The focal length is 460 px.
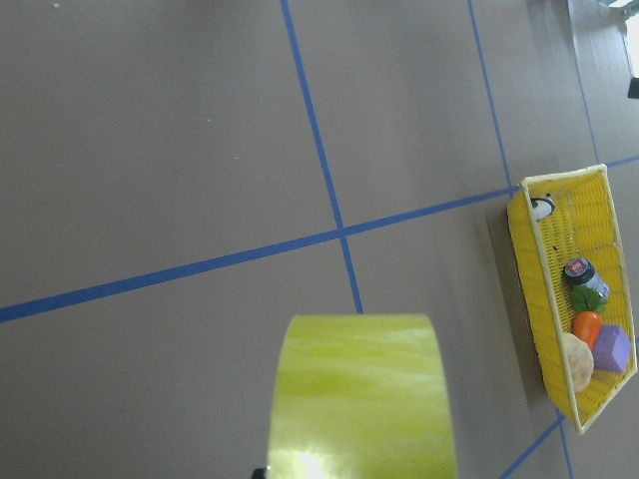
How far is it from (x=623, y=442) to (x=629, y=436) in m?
0.03

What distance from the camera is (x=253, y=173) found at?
0.47 metres

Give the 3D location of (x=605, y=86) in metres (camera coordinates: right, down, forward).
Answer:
(0.690, -0.375, 1.114)

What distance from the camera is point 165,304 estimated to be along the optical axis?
39.9 centimetres

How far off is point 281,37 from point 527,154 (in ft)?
1.72

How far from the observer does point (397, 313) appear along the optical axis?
1.888 ft

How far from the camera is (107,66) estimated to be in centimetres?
39.4

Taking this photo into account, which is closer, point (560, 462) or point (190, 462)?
point (190, 462)

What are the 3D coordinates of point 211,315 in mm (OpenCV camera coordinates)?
(-99, 68, 423)

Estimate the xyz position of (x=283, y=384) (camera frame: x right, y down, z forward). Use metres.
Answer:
(-0.012, 0.048, 0.156)

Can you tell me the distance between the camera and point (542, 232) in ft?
2.72

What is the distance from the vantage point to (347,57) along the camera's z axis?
0.57m

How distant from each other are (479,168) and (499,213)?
83 mm

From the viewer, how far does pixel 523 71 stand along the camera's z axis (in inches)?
33.78

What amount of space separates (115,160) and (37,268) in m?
0.11

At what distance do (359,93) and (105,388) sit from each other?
1.411 ft

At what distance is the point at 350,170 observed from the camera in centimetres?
55.4

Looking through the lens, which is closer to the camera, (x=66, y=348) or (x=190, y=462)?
(x=66, y=348)

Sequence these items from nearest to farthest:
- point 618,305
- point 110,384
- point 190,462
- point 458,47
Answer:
point 110,384 < point 190,462 < point 458,47 < point 618,305

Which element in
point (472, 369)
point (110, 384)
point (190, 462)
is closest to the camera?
point (110, 384)

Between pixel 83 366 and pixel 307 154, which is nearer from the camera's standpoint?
pixel 83 366

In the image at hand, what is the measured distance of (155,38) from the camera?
424mm

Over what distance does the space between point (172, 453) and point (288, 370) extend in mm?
289
